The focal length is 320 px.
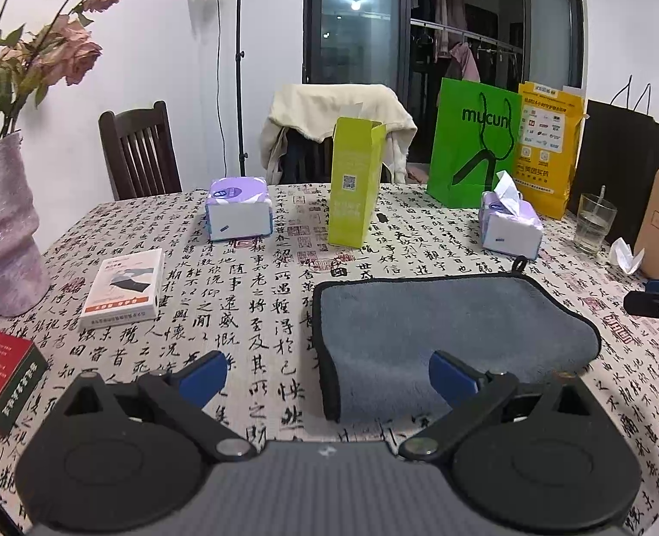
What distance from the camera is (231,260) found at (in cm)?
42.8

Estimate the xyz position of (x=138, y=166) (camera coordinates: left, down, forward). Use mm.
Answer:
(596, -322, 843)

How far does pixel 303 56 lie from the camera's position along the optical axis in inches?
65.32

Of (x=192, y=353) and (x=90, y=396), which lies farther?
(x=192, y=353)

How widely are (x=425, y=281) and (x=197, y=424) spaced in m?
0.346

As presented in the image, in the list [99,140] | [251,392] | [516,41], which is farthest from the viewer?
[516,41]

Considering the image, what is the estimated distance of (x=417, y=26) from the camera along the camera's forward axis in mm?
2262

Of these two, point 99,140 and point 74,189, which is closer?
point 74,189

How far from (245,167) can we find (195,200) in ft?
3.928

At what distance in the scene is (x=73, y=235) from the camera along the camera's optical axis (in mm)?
509

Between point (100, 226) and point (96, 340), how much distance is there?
0.378 meters

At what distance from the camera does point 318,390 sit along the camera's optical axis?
25.3cm

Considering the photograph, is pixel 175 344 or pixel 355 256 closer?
pixel 175 344

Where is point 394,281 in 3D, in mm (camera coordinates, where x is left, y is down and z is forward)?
(-78, 16, 378)

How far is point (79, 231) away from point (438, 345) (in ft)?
2.259

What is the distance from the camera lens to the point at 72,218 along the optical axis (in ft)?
1.826

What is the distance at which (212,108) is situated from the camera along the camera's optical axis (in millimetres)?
1492

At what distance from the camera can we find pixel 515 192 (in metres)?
0.460

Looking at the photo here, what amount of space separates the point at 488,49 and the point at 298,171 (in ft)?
8.885

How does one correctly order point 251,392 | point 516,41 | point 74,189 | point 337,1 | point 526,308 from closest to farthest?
point 251,392, point 526,308, point 74,189, point 337,1, point 516,41

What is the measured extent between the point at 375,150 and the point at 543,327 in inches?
12.04

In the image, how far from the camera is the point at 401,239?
1.627 feet

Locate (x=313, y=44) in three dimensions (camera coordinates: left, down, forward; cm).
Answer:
(9.6, -138.0, 163.8)
